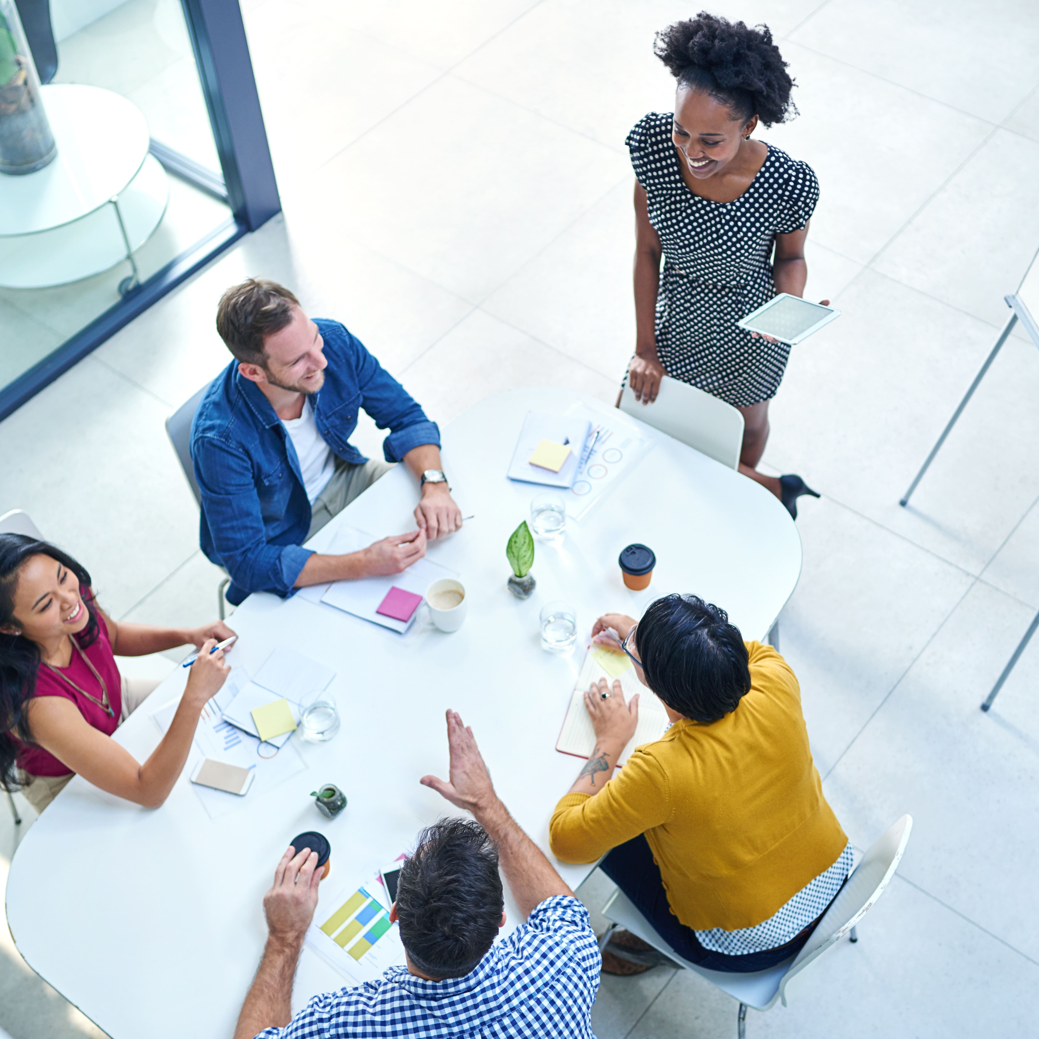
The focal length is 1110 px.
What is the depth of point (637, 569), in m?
2.56
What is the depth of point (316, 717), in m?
2.37
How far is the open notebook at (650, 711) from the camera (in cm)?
241.4
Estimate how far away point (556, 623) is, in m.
2.51
